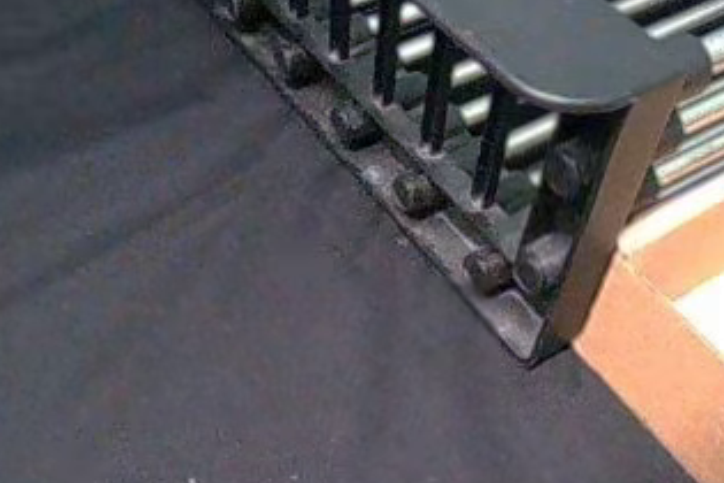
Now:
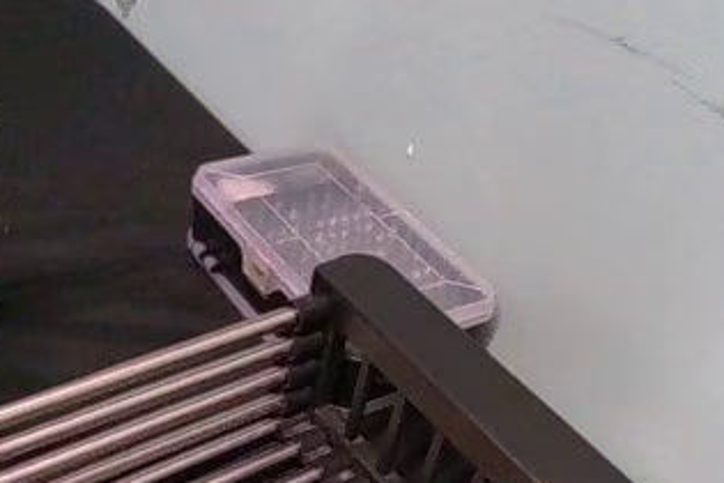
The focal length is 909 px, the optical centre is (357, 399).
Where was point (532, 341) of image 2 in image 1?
out of view
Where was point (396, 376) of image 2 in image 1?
out of view
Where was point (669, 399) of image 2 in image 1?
out of view
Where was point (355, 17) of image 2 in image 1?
out of view
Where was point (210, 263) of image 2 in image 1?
out of view
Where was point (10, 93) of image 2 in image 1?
out of view
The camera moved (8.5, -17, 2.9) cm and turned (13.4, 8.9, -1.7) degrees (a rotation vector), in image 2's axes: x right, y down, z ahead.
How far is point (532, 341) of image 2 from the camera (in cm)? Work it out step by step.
Match in image 1: out of view, so can't triangulate
Depth by eye ≈ 42.8 cm
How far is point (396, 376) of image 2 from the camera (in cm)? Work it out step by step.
Match in image 1: out of view, so can't triangulate
Depth by eye ≈ 33.9 cm
